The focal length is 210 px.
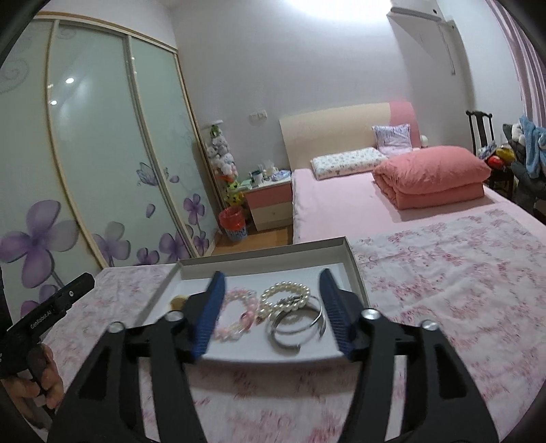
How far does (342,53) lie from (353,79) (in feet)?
1.03

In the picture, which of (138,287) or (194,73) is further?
(194,73)

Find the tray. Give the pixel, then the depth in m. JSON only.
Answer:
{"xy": [263, 257], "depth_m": 0.362}

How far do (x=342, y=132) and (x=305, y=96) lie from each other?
51.7cm

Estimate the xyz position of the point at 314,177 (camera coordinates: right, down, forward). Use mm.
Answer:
(359, -378, 1770)

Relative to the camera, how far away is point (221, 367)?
0.19 m

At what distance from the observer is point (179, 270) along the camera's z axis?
38.8 centimetres

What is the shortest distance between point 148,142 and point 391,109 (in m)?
2.26

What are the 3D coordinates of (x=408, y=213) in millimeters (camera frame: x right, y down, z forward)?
(710, -42, 937)

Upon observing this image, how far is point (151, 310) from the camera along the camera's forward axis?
28.7 cm

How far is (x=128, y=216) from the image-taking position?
1.09 meters

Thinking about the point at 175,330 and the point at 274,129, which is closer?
the point at 175,330

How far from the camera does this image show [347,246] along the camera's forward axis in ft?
1.03

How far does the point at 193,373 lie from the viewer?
195 mm

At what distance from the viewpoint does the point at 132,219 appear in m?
1.11

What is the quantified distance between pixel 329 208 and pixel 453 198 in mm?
766

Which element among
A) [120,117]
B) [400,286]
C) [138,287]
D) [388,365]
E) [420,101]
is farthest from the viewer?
[420,101]

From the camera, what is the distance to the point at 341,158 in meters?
1.76
